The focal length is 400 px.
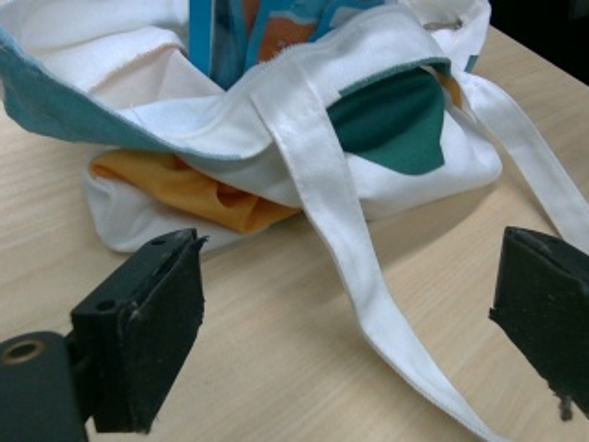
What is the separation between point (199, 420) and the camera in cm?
15.2

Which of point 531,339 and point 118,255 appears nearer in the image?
point 531,339

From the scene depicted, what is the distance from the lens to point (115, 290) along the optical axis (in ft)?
0.236

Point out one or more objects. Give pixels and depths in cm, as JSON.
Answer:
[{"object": "strap", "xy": [343, 229], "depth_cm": 16.6}]

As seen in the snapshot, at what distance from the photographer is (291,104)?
161 millimetres

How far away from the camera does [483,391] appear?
0.597 feet

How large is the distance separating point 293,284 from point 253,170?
0.061m

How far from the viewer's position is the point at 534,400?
0.184 meters

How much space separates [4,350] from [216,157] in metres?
0.105

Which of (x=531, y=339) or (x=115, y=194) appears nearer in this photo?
(x=531, y=339)

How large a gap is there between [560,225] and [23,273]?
314 mm

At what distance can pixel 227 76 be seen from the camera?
7.76 inches

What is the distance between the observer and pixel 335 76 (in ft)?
0.548

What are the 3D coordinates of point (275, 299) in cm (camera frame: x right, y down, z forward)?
(-0.9, 3.7, 19.2)

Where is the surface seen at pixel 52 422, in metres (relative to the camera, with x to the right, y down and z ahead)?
(-0.030, 0.025, 0.051)

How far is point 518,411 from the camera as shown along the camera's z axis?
17.9cm

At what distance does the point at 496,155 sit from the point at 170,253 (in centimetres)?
25.2

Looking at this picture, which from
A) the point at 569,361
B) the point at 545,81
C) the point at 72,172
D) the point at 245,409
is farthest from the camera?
the point at 545,81
